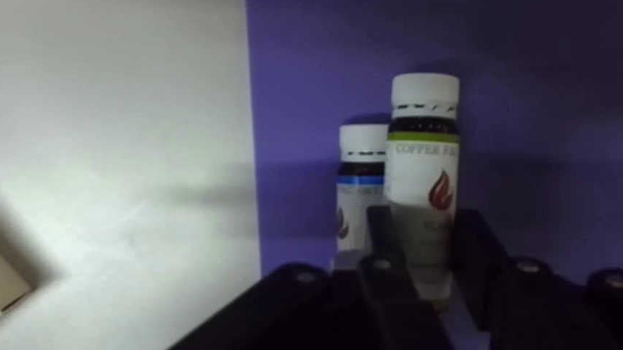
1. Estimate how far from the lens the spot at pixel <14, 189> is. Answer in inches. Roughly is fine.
It's roughly 8 in from the lens.
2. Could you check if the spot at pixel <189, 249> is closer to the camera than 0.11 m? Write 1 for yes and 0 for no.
0
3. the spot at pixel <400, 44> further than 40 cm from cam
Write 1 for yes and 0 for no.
0
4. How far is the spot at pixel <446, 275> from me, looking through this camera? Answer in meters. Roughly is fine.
I'd say 0.17 m.
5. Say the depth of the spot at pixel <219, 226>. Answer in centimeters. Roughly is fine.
It's about 21 cm away.
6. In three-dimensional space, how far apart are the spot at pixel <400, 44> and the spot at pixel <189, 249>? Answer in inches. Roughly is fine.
It's about 5 in.
